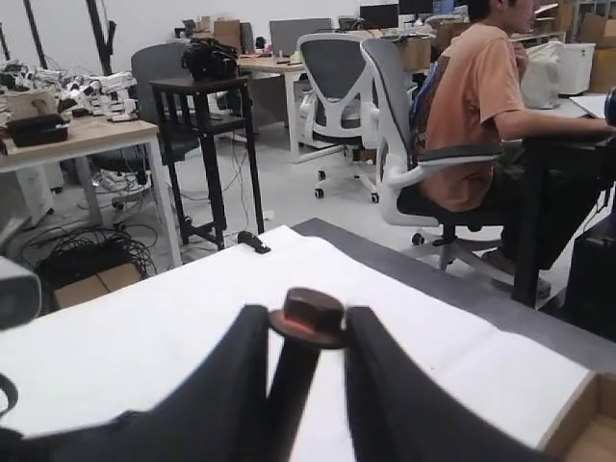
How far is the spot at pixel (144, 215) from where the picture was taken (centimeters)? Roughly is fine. I'd say 280 centimeters.
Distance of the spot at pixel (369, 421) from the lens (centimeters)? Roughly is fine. It's 9 centimeters away.
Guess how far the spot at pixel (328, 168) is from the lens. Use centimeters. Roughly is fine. 350 centimeters from the camera.
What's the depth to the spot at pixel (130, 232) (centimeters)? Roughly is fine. Approximately 258 centimeters.
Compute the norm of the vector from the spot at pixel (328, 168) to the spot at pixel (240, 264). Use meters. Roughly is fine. My estimate is 2.82 meters.
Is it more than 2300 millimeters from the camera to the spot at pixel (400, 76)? No.
